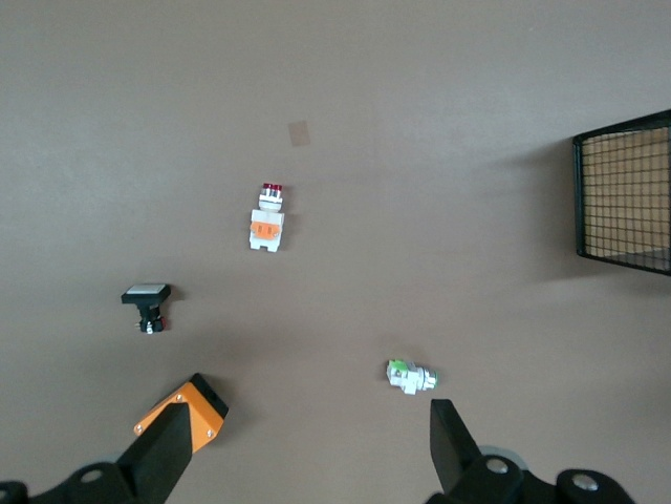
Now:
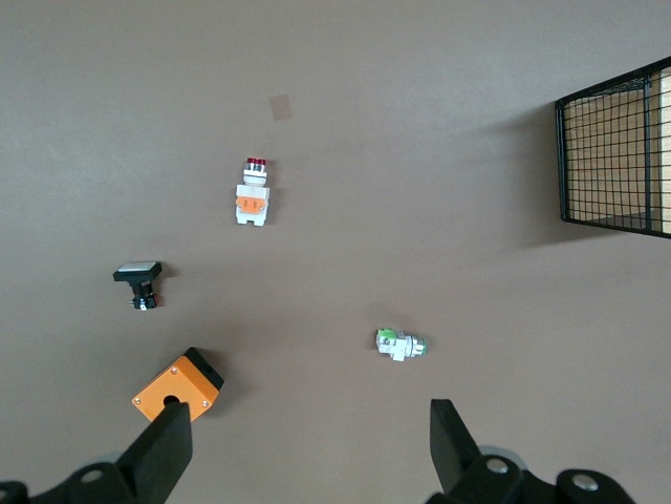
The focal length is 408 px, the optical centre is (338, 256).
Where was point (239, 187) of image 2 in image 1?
[254, 212]
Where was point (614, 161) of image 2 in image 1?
[635, 200]
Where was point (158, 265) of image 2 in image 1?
[167, 288]
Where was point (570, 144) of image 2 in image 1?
[588, 180]
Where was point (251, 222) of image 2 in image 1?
[264, 247]
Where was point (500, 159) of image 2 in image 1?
[517, 192]
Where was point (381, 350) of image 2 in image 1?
[392, 382]
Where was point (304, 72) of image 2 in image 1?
[324, 100]
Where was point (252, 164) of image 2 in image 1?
[268, 189]
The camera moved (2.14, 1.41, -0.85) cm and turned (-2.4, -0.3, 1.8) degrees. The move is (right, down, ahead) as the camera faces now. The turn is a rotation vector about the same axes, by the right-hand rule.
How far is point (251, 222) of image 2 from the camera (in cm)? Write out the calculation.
Same point in image 1: (264, 247)
Lens distortion: small
Corrected for the turn = (264, 247) rotated by (2.4, 0.3, -1.8) degrees = (266, 232)
Disparity in x = 266 − 251 = 15 px
Pixels from centre = 266 − 338 = -72 px
Depth = (focal length × move right − pixels from centre × move ahead) / disparity = (408 × 2.14 − (-72) × (-0.85)) / 15 = (873.12 − 61.2) / 15 = 811.92 / 15 = 54.1 cm
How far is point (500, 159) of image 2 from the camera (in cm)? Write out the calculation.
Same point in image 1: (517, 192)
Lens distortion: small
Corrected for the turn = (517, 192) rotated by (2.4, 0.3, -1.8) degrees = (519, 168)
Disparity in x = 519 − 500 = 19 px
Pixels from centre = 519 − 338 = 181 px
Depth = (focal length × move right − pixels from centre × move ahead) / disparity = (408 × 2.14 − 181 × (-0.85)) / 19 = (873.12 − (-153.85)) / 19 = 1026.97 / 19 = 54.1 cm
